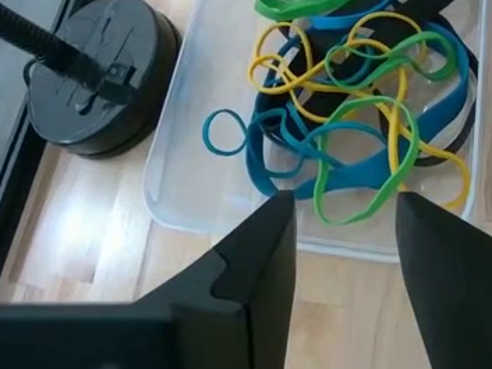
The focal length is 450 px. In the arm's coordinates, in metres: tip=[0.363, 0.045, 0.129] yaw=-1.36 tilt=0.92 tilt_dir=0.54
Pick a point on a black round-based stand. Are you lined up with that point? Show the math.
Black round-based stand: at (96, 123)
Where the gripper would land, going straight down: (432, 291)
Error right in the image ~ -0.202 m
Error up in the image ~ 0.116 m
Image right, in the arm's axes = (cos(yaw), sin(yaw)) = (cos(-1.36), sin(-1.36)) = (0.209, -0.978)
Image up, in the arm's axes = (-sin(yaw), cos(yaw)) = (0.978, 0.209)
Move = error right * image right + error up * image up = -0.202 * (0.209, -0.978) + 0.116 * (0.978, 0.209) = (0.071, 0.222) m
New position = tip + move = (0.363, 0.045) + (0.071, 0.222) = (0.434, 0.267) m
Length of the move = sqrt(0.071**2 + 0.222**2) = 0.233 m
Lined up (within 0.02 m)? 0.233 >= 0.02, so no
